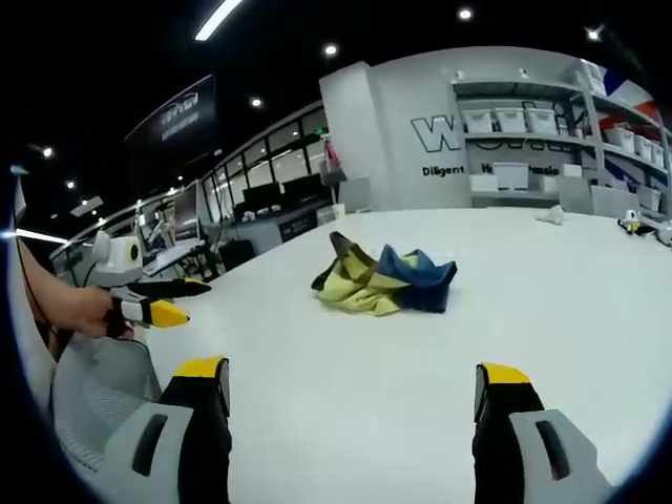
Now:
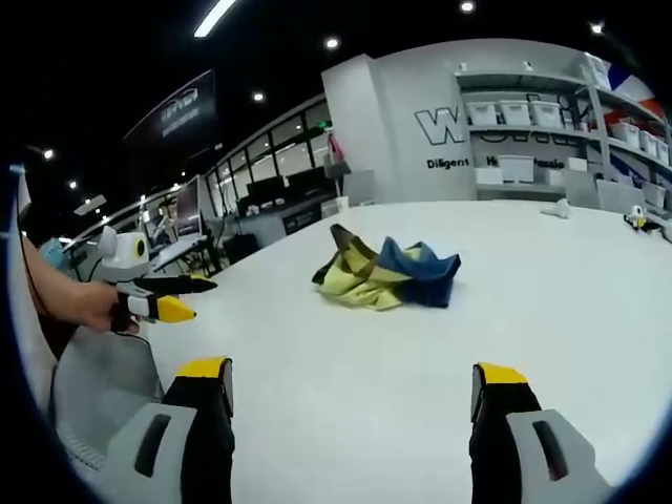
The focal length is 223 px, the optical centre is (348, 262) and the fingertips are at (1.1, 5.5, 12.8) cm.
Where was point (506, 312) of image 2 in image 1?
[502, 316]
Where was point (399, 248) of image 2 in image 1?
[397, 255]
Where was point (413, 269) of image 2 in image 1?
[411, 276]
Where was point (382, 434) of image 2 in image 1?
[384, 435]
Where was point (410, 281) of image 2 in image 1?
[407, 288]
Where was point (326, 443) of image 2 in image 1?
[327, 445]
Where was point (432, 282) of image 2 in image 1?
[429, 289]
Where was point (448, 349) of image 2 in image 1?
[446, 352]
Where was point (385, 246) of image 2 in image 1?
[384, 253]
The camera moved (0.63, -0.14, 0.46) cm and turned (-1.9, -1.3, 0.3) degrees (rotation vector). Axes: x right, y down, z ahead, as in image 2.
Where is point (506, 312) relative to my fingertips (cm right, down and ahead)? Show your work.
Same point in image 1: (502, 316)
Lens distortion: too large to triangulate
Depth by eye ≈ 24.9 cm
Right of the camera ≈ 22.2 cm
Down from the camera ≈ 6.9 cm
Offset = (right, down, depth) - fingertips = (22.2, 6.9, 24.9) - (1.1, 5.5, 12.8) = (21.1, 1.4, 12.1) cm
Between the fingers? no
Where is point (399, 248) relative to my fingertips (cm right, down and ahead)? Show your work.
Same point in image 1: (397, 255)
Lens distortion: small
Corrected for the turn = (397, 255) rotated by (1.9, 1.3, -0.3) degrees = (402, 247)
Shift in x = 402 - 399 = 3 px, too small to triangulate
Depth by eye ≈ 32.6 cm
Right of the camera ≈ 7.7 cm
Down from the camera ≈ -2.1 cm
Offset = (right, down, depth) - fingertips = (7.7, -2.1, 32.6) - (1.1, 5.5, 12.8) = (6.6, -7.6, 19.8) cm
Between the fingers? no
